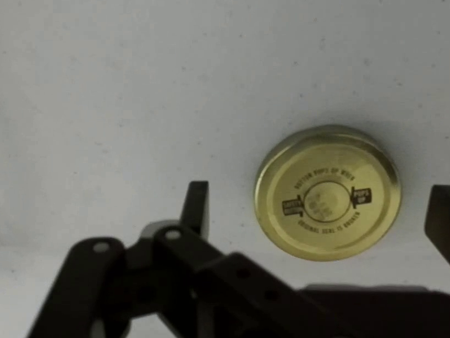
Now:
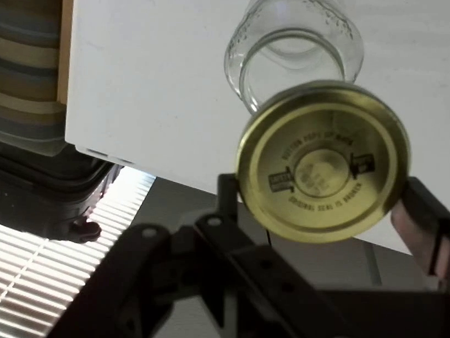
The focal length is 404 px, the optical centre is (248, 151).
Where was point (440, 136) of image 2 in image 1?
out of view
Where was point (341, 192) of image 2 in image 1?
moved
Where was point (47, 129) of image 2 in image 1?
out of view
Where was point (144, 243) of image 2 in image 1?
on the gripper
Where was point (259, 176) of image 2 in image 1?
moved
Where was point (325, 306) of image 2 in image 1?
on the gripper
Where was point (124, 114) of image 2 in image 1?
out of view
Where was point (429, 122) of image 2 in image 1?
out of view
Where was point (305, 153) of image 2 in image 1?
moved
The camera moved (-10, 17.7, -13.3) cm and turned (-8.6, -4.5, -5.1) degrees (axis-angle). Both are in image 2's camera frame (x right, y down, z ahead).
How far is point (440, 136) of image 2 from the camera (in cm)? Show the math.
Match in image 1: out of view, so can't triangulate
Depth by eye ≈ 41.2 cm
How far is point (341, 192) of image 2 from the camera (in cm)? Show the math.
Match in image 1: it moved, so can't triangulate
Depth by eye ≈ 15.5 cm
